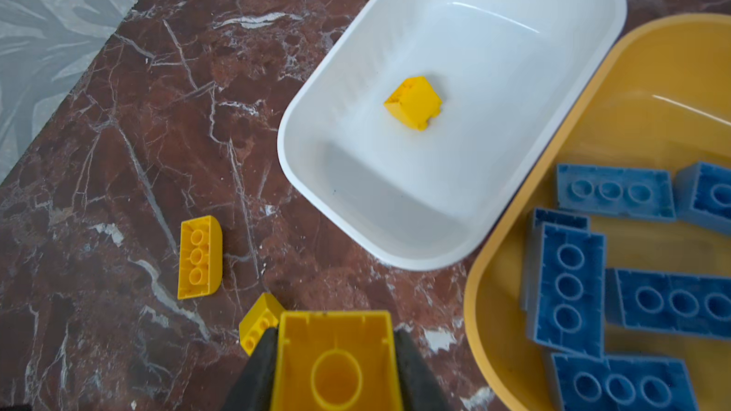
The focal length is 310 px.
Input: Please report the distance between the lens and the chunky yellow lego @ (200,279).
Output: About 0.280 meters
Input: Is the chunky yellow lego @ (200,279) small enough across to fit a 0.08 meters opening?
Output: Yes
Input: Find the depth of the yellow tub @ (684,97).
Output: About 0.222 meters
